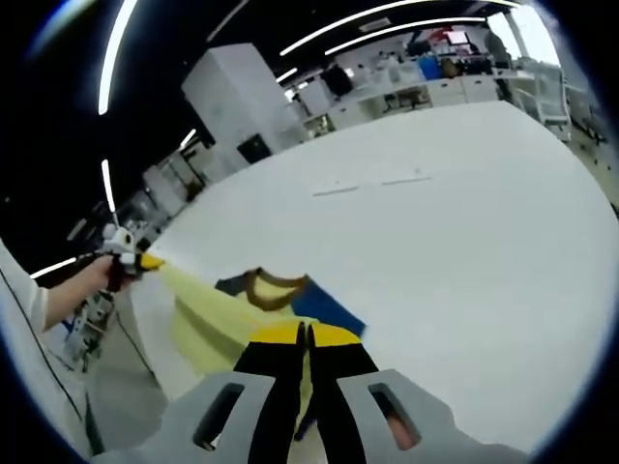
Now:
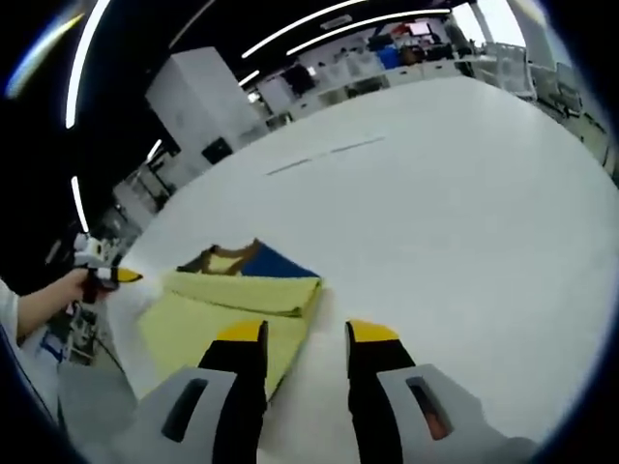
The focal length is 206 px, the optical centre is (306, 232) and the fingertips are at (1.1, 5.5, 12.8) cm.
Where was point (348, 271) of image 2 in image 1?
[391, 323]
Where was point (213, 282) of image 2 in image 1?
[261, 311]
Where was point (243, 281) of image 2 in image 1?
[292, 316]
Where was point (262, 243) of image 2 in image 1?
[313, 281]
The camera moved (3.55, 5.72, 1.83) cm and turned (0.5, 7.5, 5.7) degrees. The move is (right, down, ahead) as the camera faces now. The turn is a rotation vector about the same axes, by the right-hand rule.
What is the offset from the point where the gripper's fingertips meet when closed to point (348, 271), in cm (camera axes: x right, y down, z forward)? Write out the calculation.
Match in image 1: (391, 323)
Lens distortion: too large to triangulate
Depth ≈ 18.2 cm
Right of the camera ≈ 3.9 cm
Down from the camera ≈ 3.5 cm
Offset = (right, down, depth) - fingertips = (3.9, 3.5, 18.2) - (1.1, 5.5, 12.8) = (2.8, -2.0, 5.4) cm
Between the fingers? no
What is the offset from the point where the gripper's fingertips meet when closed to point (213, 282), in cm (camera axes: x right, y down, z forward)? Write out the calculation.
Match in image 1: (261, 311)
Lens distortion: small
Corrected for the turn = (261, 311) rotated by (-0.5, -7.5, -5.7) degrees = (240, 322)
Shift in y = 322 - 282 = 40 px
Pixels from centre = 322 - 232 = 90 px
Depth = (focal length × move down - pixels from centre × move ahead) / shift = (206 × 5.72 - 90 × 1.83) / 40 = (1178.32 - 164.7) / 40 = 1013.62 / 40 = 25.3 cm
Right of the camera ≈ -12.6 cm
Down from the camera ≈ 6.7 cm
Offset = (right, down, depth) - fingertips = (-12.6, 6.7, 25.3) - (1.1, 5.5, 12.8) = (-13.7, 1.2, 12.5) cm
Between the fingers? no
